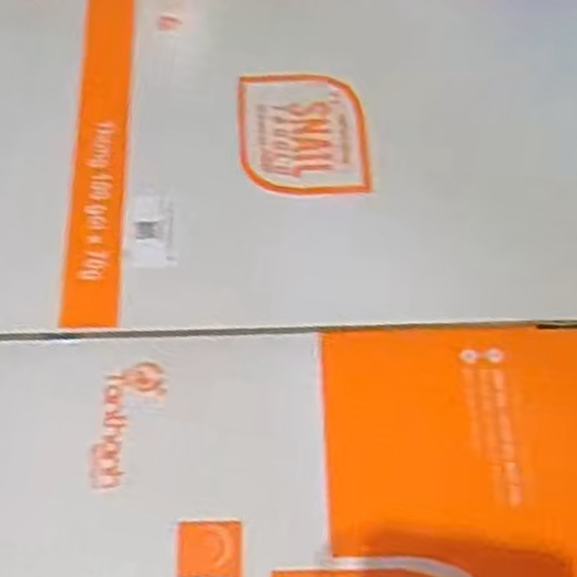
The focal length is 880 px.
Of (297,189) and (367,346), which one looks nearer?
(367,346)

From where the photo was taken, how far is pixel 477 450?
60.2 cm

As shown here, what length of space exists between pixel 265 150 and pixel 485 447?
27.5 centimetres

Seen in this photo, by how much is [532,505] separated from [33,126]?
0.606 meters

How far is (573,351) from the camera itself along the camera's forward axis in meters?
0.623

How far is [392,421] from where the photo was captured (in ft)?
1.973

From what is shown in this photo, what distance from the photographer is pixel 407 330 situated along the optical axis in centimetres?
63.2

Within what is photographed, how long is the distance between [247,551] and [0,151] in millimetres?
516

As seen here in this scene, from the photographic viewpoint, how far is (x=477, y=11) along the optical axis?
78.8cm

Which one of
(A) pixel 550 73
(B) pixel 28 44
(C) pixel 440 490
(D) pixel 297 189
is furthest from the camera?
(B) pixel 28 44

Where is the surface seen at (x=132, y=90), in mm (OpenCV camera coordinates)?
(-127, -161, 703)

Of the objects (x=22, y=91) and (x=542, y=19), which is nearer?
(x=542, y=19)

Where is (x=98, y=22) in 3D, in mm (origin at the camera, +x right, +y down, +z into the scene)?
(-162, -226, 732)

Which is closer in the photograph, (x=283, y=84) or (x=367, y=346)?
(x=367, y=346)

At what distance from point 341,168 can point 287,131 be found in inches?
2.07

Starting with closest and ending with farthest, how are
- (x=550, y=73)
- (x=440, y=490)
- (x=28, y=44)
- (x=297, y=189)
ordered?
(x=440, y=490) → (x=297, y=189) → (x=550, y=73) → (x=28, y=44)

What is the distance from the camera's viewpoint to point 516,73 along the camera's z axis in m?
0.783

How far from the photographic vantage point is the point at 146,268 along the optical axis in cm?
63.6

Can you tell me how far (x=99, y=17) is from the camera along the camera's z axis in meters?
0.734

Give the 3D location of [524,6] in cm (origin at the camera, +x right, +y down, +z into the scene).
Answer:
(20.7, -24.9, 78.4)

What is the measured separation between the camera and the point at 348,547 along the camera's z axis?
566 millimetres

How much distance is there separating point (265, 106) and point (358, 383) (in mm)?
239

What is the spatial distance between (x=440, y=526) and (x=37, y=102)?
1.930 feet
